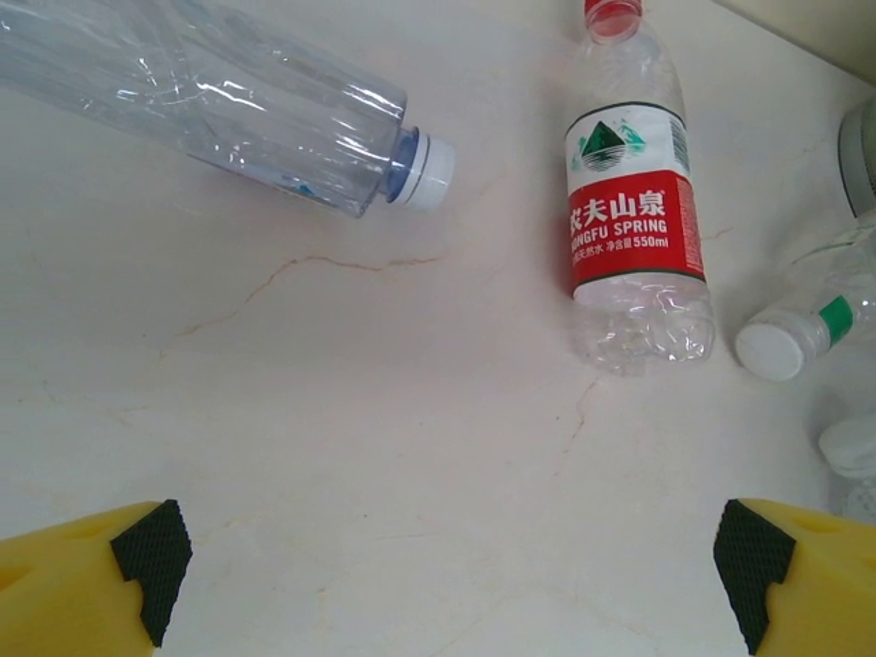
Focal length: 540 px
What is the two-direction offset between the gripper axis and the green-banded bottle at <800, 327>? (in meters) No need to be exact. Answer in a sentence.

Aligning the claw with the green-banded bottle at <800, 327> in gripper coordinates takes 0.20 m to the right and 0.06 m down.

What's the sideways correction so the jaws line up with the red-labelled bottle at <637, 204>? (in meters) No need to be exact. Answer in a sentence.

The sideways correction needed to align the end effector with the red-labelled bottle at <637, 204> is 0.09 m to the right.

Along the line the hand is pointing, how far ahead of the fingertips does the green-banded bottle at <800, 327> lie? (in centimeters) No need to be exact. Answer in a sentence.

The remaining forward travel before the fingers are even with the green-banded bottle at <800, 327> is 20 cm.

